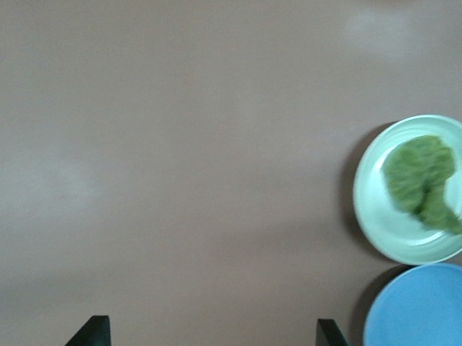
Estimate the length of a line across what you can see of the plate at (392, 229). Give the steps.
True size ≈ 19.8 cm
Edges: (424, 115), (424, 263)
Size in the image = 263 − 115 = 148 px
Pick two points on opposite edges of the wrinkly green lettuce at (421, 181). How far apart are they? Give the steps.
True size ≈ 12.0 cm
Edges: (414, 139), (429, 226)
Size in the image = √((429 − 414)² + (226 − 139)²) = 88 px
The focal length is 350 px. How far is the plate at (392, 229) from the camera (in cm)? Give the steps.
Distance = focal length × true size ÷ size in the image = 350 × 19.8 ÷ 148 = 46.8 cm
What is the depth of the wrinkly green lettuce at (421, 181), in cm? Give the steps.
Distance = focal length × true size ÷ size in the image = 350 × 12.0 ÷ 88 = 47.7 cm
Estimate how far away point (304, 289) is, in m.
0.48
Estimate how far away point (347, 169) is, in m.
0.47
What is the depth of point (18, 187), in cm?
42.6
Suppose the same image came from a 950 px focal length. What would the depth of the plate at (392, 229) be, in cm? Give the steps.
Distance = focal length × true size ÷ size in the image = 950 × 19.8 ÷ 148 = 127.1 cm
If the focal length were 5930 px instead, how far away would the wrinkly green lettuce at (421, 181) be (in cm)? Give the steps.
Distance = focal length × true size ÷ size in the image = 5930 × 12.0 ÷ 88 = 808.6 cm
